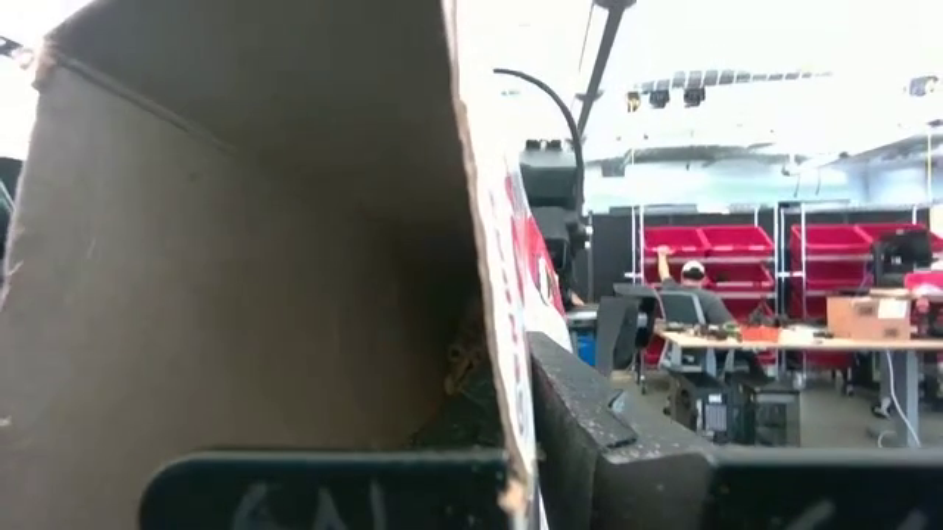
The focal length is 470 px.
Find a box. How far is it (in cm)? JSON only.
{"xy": [865, 317], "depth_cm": 263.8}
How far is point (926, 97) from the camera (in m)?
3.954
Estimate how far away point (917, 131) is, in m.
4.011
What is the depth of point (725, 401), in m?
2.573
